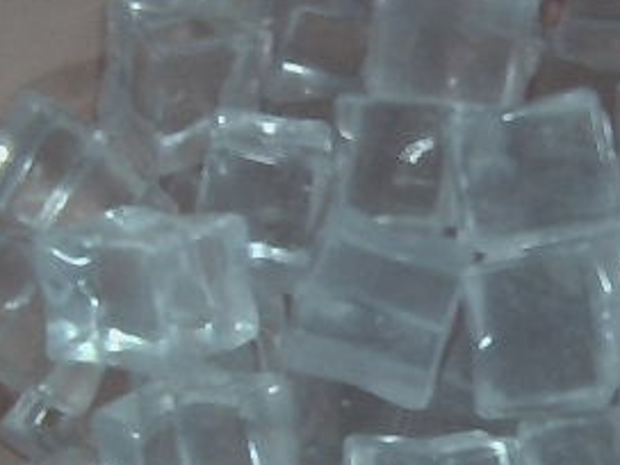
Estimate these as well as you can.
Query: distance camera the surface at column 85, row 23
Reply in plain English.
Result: It's 0.176 m away.
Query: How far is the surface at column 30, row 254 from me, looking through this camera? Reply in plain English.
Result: Its depth is about 0.172 m.
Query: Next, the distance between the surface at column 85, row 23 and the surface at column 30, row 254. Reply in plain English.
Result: roughly 0.038 m
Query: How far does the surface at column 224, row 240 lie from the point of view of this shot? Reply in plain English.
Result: The surface at column 224, row 240 sits about 0.169 m away.
